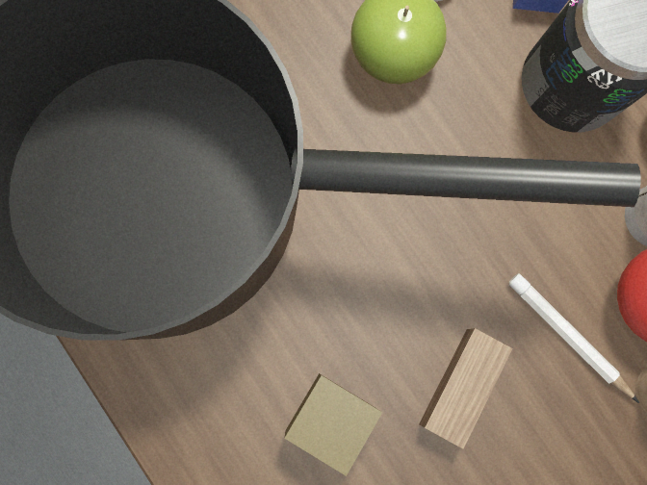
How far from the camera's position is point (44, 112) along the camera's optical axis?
1.589 ft

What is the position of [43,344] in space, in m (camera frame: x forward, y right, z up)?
(1.303, -0.508, -0.186)

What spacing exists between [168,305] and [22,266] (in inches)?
3.76

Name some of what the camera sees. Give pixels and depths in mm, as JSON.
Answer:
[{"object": "jar", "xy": [606, 58], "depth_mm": 397}, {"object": "pencil", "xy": [570, 334], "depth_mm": 470}]

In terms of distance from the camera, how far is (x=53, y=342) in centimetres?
130.4

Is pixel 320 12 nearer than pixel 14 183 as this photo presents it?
No

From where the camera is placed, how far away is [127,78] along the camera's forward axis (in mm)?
490

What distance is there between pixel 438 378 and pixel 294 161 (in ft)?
0.62

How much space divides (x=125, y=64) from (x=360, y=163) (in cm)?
21.4

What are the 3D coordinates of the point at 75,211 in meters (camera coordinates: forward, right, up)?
(0.475, -0.164, 0.021)

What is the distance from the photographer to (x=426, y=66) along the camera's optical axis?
464mm

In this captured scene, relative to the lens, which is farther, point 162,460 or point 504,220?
point 504,220

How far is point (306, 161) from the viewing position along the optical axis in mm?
372

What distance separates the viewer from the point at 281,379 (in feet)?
1.53

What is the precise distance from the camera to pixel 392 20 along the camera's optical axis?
1.468 feet

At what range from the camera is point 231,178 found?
19.00 inches

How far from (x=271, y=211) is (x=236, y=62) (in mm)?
99
